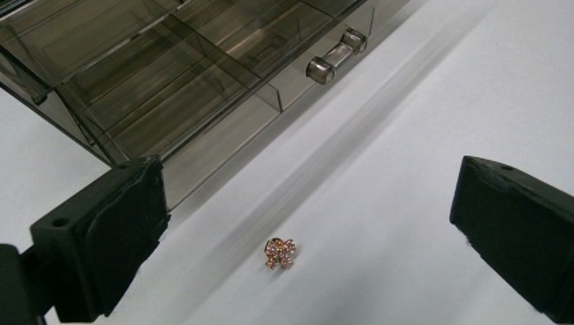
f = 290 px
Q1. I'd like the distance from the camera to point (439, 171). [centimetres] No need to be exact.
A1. 16 cm

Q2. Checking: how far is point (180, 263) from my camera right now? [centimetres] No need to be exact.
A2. 15 cm

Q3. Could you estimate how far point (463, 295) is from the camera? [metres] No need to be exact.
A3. 0.13 m

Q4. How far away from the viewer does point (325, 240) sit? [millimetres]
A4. 148 mm

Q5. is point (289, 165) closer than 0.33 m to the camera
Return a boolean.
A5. true

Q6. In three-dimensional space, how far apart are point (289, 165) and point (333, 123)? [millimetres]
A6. 39 mm

